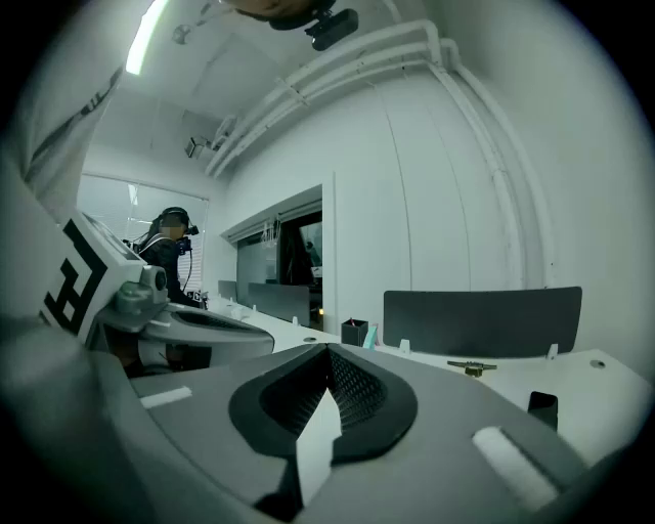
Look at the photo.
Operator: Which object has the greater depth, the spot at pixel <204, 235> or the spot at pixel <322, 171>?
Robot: spot at pixel <204, 235>
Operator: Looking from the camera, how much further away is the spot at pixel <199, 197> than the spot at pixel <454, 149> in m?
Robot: 1.55
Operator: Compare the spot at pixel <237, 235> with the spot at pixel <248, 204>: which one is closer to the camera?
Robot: spot at pixel <248, 204>
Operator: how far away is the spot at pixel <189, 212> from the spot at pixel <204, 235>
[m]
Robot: 0.51
